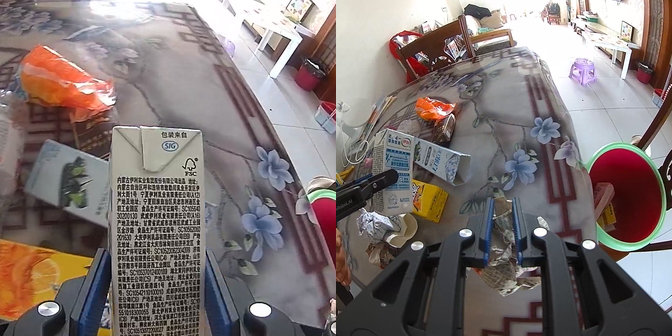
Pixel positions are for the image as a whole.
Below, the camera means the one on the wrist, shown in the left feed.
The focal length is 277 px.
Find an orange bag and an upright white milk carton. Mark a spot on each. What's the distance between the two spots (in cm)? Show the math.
Orange bag: at (61, 83), depth ≈ 24.2 cm
Upright white milk carton: at (156, 229), depth ≈ 10.4 cm
Gap in the image plane ≈ 14.9 cm
Depth gap = 24.2 − 10.4 = 13.8 cm
Straight-line distance = √(gap in the image plane² + depth gap²) = √(14.9² + 13.8²) = 20.3 cm
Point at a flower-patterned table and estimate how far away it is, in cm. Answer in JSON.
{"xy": [178, 76], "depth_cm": 38.5}
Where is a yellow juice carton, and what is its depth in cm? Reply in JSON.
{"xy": [23, 276], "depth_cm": 16.9}
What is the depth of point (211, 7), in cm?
253.7
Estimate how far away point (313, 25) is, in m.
1.99
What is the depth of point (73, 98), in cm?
24.7
